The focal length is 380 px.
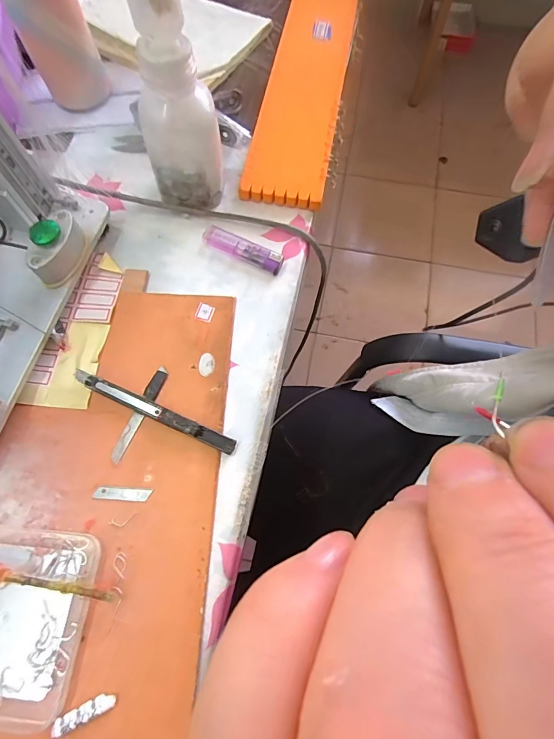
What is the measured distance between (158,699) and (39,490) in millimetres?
159

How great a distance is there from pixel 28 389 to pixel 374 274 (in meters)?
1.015

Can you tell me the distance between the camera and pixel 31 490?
278 millimetres

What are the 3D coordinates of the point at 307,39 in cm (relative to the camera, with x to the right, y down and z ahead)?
(3.5, -37.2, 44.5)

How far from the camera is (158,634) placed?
0.243 m

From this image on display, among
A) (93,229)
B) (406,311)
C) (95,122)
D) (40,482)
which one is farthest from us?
(406,311)

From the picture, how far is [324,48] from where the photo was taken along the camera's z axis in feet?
1.463

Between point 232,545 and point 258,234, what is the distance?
0.878ft

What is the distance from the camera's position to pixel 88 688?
23.3 centimetres

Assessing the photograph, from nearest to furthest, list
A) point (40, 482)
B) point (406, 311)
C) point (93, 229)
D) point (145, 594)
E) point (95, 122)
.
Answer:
1. point (145, 594)
2. point (40, 482)
3. point (93, 229)
4. point (95, 122)
5. point (406, 311)

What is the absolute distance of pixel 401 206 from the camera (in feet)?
4.263

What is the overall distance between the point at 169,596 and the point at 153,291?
0.789 feet

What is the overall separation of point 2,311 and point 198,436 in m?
0.188

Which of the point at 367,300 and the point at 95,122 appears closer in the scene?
the point at 95,122

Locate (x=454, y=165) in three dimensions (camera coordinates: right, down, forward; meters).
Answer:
(0.590, -0.676, 1.290)

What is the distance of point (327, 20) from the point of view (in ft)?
1.527

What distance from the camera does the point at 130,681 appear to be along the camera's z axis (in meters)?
0.234

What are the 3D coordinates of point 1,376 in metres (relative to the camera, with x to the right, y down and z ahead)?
(-0.207, 0.006, 0.291)

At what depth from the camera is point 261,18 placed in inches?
18.68

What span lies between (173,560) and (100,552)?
5.0 cm

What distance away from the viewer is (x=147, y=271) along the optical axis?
0.351 metres

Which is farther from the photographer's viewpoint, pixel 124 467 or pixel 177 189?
pixel 177 189

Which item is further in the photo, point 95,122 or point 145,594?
point 95,122
